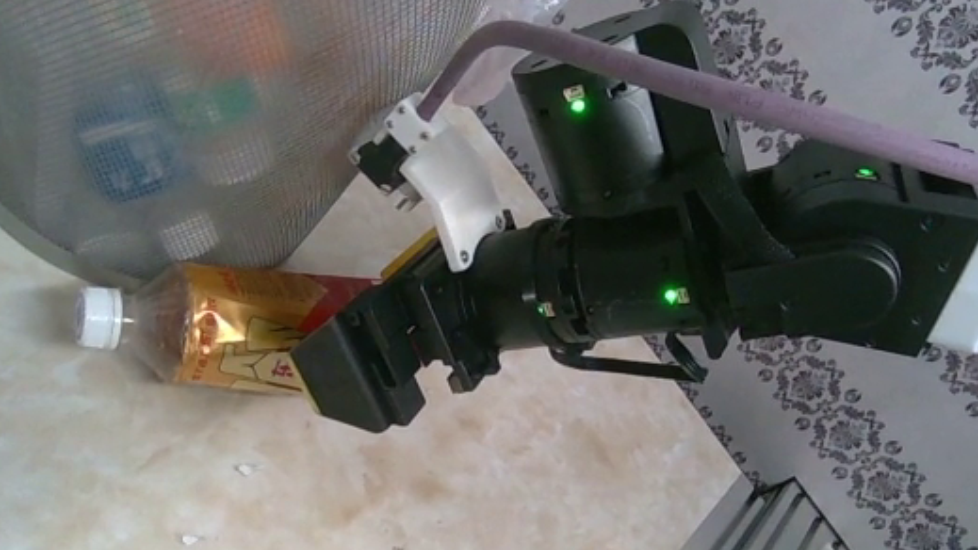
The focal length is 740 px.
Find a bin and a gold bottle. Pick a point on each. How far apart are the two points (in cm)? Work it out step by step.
Bin: at (198, 97), depth ≈ 31.4 cm
Gold bottle: at (236, 324), depth ≈ 37.5 cm
Gap in the image plane ≈ 9.2 cm
Depth gap = 37.5 − 31.4 = 6.1 cm
Total distance = √(gap in the image plane² + depth gap²) = √(9.2² + 6.1²) = 11.0 cm
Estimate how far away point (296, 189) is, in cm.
37.6
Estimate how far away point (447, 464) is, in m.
0.495
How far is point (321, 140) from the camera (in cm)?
34.6
